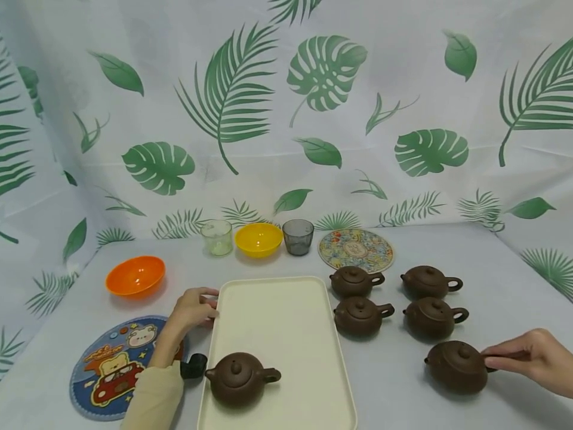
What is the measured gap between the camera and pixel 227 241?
661 millimetres

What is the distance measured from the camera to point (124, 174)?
0.620 meters

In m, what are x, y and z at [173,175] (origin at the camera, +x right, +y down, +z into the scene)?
(-0.253, -0.097, 0.637)

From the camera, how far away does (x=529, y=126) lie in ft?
1.886

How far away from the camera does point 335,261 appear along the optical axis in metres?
0.664

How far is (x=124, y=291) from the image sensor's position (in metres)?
0.585

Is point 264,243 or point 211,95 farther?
point 264,243

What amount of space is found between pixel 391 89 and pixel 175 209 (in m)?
0.548

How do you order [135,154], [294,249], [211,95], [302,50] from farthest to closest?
1. [294,249]
2. [135,154]
3. [211,95]
4. [302,50]

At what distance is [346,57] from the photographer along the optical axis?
0.506 metres

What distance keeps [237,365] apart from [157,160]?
45.8cm

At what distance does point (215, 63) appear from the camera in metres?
0.489

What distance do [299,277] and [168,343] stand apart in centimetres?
29.0

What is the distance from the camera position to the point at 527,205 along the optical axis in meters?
0.629

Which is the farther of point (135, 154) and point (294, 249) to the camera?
point (294, 249)

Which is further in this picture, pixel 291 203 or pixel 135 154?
pixel 291 203

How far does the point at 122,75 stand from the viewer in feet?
1.603

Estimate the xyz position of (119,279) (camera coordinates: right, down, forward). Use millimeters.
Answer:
(-347, 148, 593)

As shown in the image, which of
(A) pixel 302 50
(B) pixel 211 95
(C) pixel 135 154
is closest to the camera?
(A) pixel 302 50

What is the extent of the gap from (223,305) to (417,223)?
1.801ft

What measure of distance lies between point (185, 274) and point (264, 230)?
0.687 ft

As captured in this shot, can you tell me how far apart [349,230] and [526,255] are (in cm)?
38.8

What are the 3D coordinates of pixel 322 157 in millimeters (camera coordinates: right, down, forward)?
(77, -134, 614)
